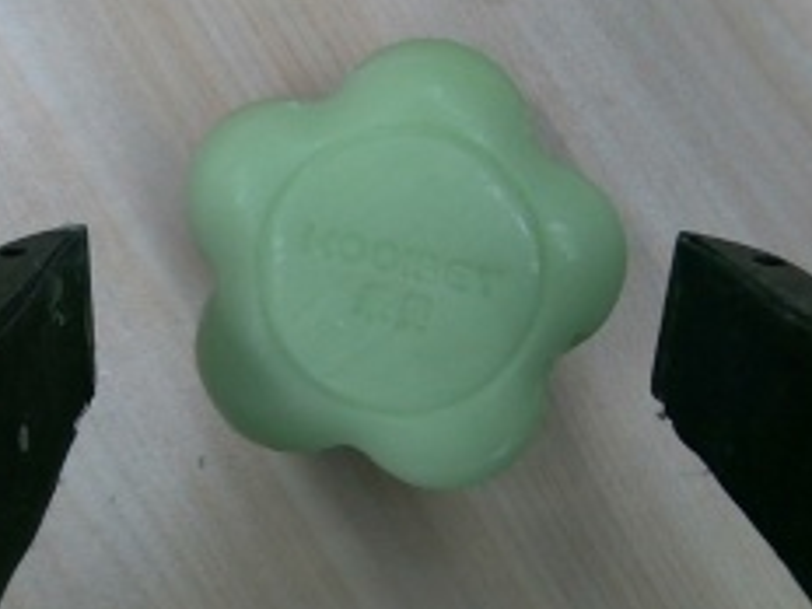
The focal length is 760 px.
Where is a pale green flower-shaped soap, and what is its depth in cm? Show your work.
Position in the image: (411, 246)
Edges: (407, 43), (407, 481)
Size in pixels = 481 - 43 = 438 px
Physical size: about 6.0 cm
Depth = focal length * physical size / size in pixels = 760 * 6.0 / 438 = 10.4 cm
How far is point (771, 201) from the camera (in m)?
0.134
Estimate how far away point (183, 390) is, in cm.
13.8
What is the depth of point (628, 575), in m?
0.136
